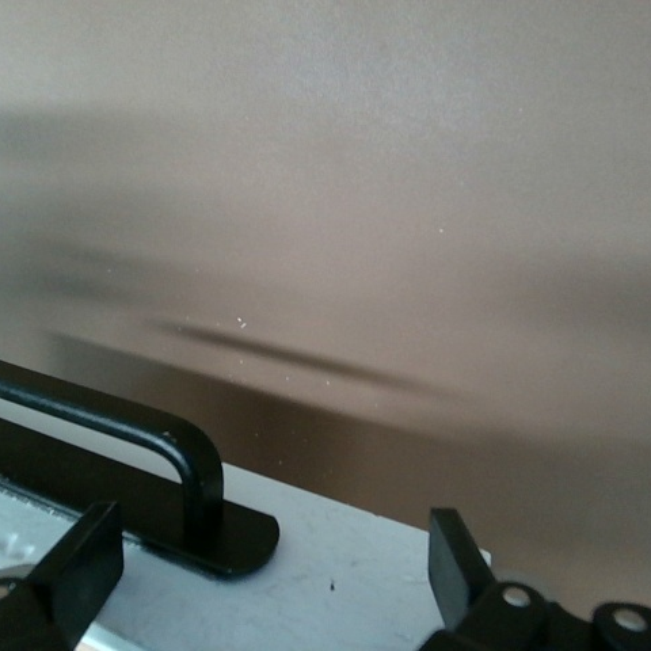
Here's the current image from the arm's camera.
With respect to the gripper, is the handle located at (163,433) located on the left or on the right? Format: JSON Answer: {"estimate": "left"}
